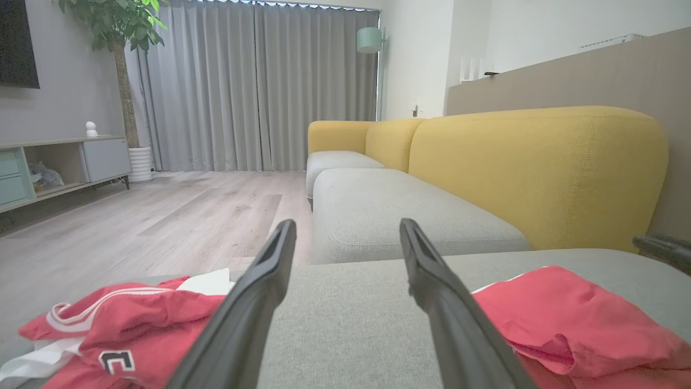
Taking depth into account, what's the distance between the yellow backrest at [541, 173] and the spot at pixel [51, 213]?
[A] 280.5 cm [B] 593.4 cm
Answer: [A] 280.5 cm
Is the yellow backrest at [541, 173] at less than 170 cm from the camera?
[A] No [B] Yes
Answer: [B] Yes
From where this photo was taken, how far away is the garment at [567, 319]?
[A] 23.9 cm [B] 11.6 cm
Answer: [A] 23.9 cm
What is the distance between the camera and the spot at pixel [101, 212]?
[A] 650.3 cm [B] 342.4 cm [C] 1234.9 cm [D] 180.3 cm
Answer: [D] 180.3 cm
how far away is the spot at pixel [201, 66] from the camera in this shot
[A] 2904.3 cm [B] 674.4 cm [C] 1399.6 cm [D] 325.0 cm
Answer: [D] 325.0 cm
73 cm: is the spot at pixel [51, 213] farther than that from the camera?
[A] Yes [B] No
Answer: [A] Yes
